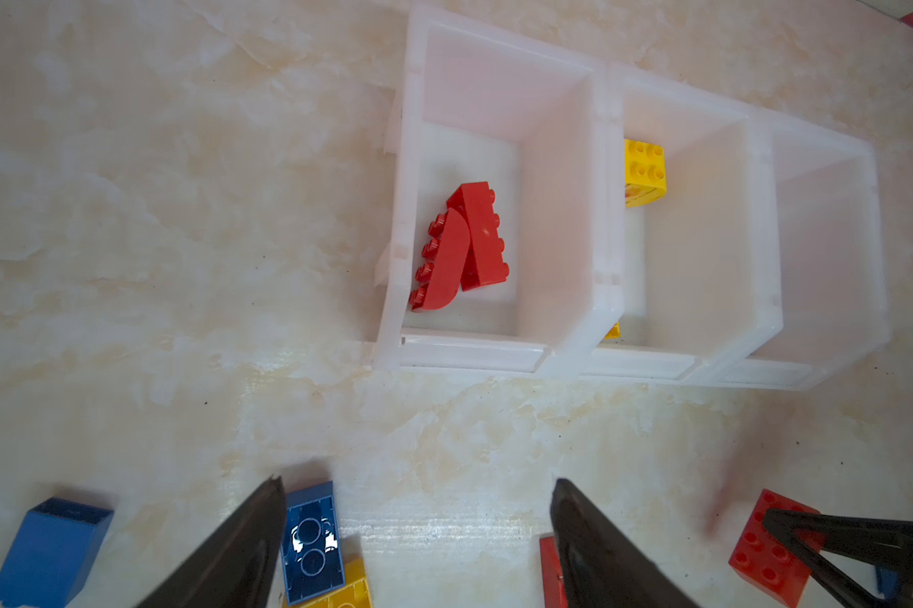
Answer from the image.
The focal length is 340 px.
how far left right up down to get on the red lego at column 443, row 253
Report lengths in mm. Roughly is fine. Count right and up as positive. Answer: [18, 15]
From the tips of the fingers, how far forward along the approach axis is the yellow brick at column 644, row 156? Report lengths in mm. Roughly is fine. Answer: 208
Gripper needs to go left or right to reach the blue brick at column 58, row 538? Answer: left
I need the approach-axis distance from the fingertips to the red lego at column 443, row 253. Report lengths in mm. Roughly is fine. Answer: 143
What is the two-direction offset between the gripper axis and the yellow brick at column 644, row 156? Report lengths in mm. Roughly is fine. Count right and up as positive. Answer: [171, 63]
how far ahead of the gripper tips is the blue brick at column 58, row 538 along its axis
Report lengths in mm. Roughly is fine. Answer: 44
